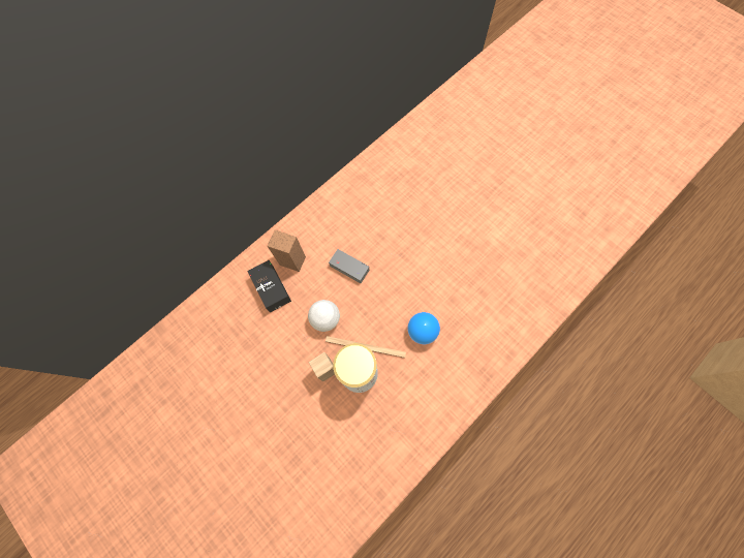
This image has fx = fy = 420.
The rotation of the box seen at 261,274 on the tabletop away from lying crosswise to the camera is 60°.
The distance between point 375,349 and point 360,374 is 13.0 centimeters.
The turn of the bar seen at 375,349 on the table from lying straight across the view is 12°.
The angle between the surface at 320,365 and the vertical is 90°.
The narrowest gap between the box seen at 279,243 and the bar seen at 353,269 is 5.1 centimeters.
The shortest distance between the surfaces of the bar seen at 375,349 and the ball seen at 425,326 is 2.6 centimeters.
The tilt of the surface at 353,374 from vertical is 90°.
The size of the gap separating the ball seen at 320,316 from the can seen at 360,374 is 5.6 centimeters.
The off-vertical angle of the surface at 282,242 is 90°.
